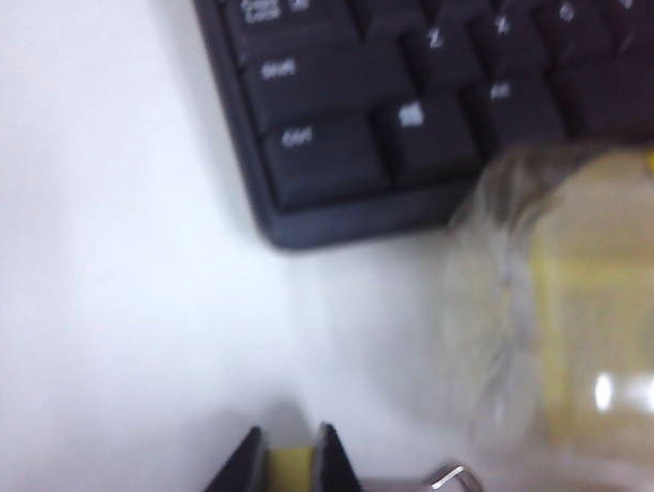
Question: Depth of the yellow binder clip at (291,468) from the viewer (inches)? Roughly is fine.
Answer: 4 in.

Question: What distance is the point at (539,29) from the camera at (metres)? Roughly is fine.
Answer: 0.13 m.

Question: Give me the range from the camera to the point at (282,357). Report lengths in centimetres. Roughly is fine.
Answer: 12 cm.

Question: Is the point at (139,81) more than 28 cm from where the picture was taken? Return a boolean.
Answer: False

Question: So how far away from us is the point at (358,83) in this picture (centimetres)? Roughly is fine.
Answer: 12 cm.

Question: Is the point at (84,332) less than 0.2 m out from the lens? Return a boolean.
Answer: True

